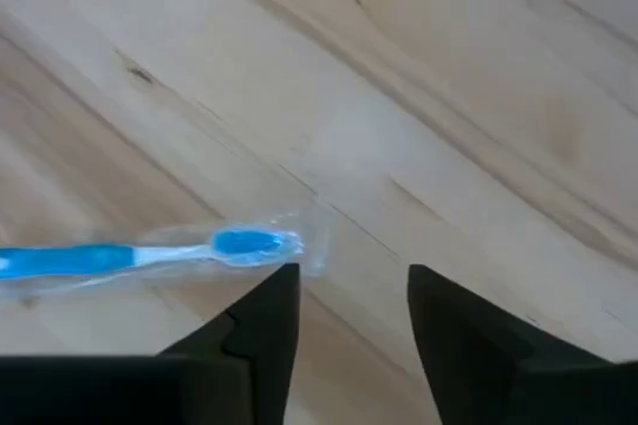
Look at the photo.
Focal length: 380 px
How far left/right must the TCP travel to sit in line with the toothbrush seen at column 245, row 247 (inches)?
left: 1.5 inches
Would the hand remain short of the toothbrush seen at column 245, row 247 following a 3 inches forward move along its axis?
no
